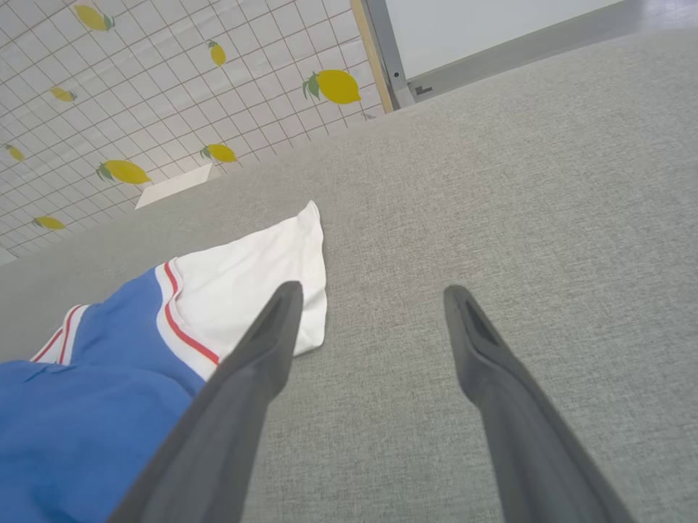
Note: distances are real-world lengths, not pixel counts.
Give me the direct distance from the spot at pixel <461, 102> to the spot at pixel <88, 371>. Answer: 371 millimetres.
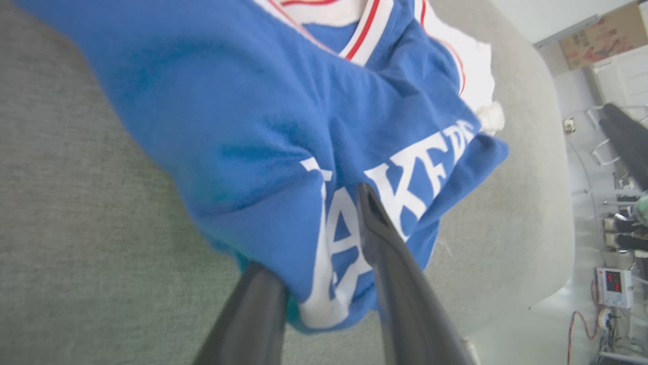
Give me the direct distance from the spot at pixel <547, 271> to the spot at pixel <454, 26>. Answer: 374 millimetres.
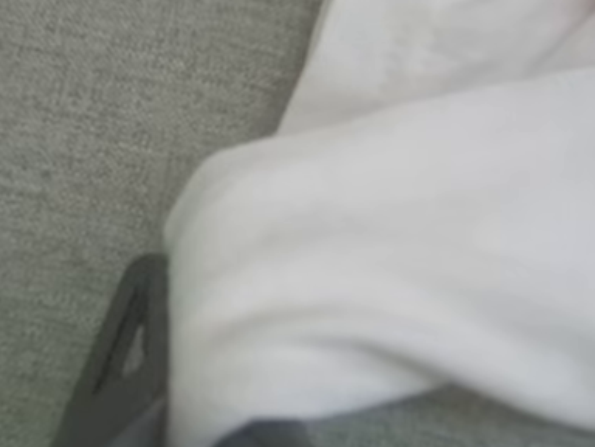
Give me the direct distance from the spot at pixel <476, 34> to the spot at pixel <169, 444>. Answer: 94 millimetres.
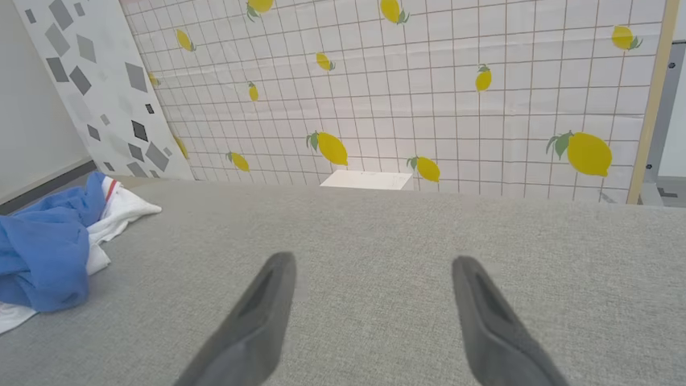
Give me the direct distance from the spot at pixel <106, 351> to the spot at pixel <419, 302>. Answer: 222 millimetres.
